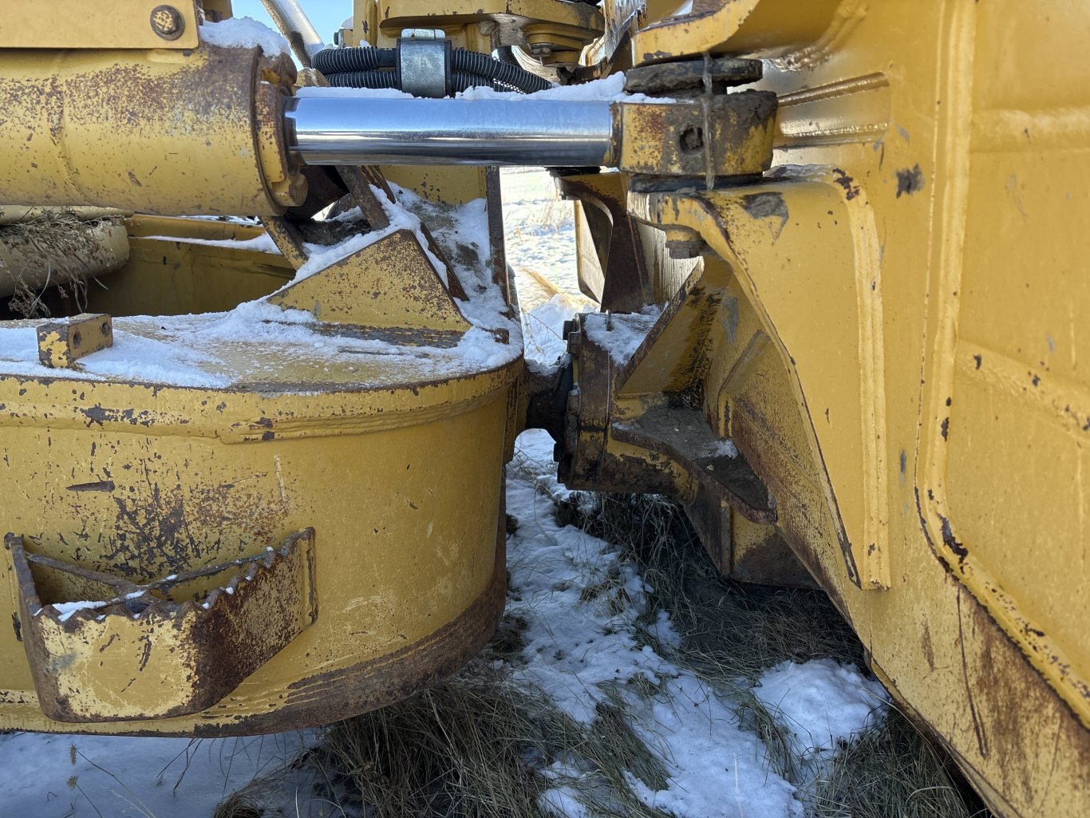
Depth estimate for the chrome hydraulic cylinder rod at (x=452, y=132), please. (in metres) Number only.
Answer:
1.46
What's the as-the-crow-flies distance from the hose clamp at (x=424, y=62) to the chrome hydraulic cylinder rod at (x=452, y=132)? (in metres) Number only.
Answer:
0.39
Please report the distance between the lens and the hydraulic hose at (x=386, y=63). (in metres) Number only.
Answer:
1.91
How far into the scene is the hose clamp at (x=424, y=62), counting from the camera? (in metres) Number only.
Answer:
1.80
distance from camera to point (x=722, y=120)? (in metres) Number only.
Answer:
1.41
Distance from the hydraulic hose at (x=386, y=63) to the rusty steel bracket at (x=700, y=458)? (in metres) Number only.
Answer:
0.74
Which sits further from the lens, point (x=944, y=540) or point (x=311, y=600)?
Answer:
point (x=311, y=600)
How far is point (x=219, y=274) to point (x=722, y=120)? (in metres) Number only.
Answer:
1.40
